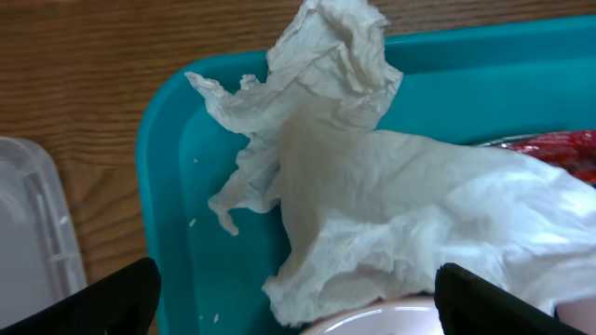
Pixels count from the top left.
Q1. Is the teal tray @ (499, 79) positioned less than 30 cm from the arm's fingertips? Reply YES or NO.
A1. YES

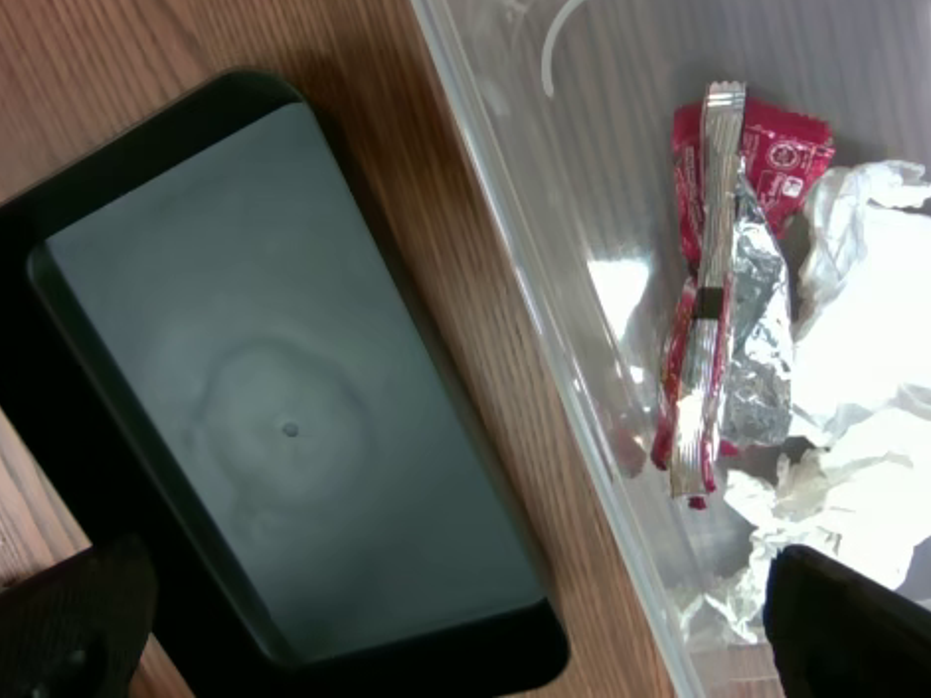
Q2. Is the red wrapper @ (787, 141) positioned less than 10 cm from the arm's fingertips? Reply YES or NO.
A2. NO

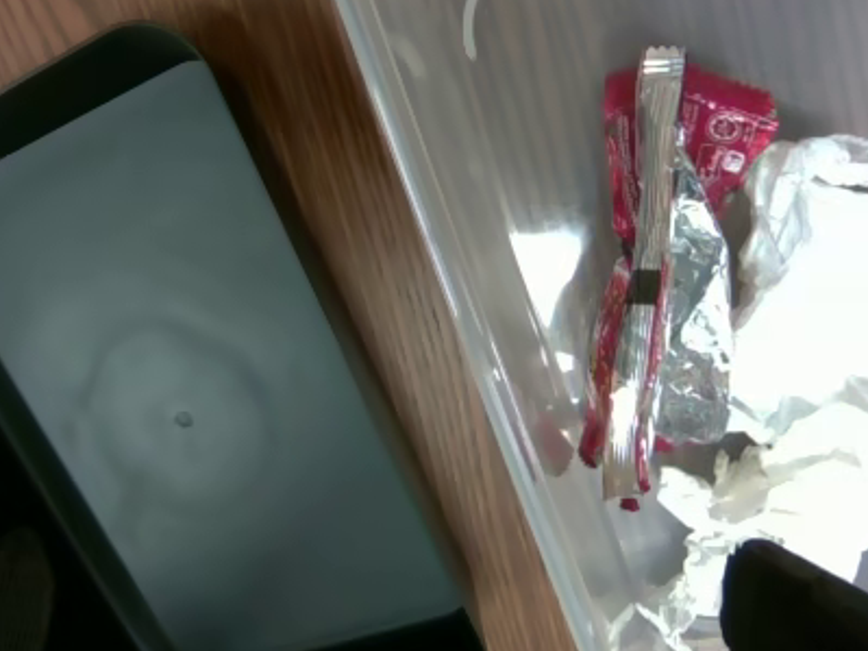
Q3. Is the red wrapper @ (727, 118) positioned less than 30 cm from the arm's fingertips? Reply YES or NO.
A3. YES

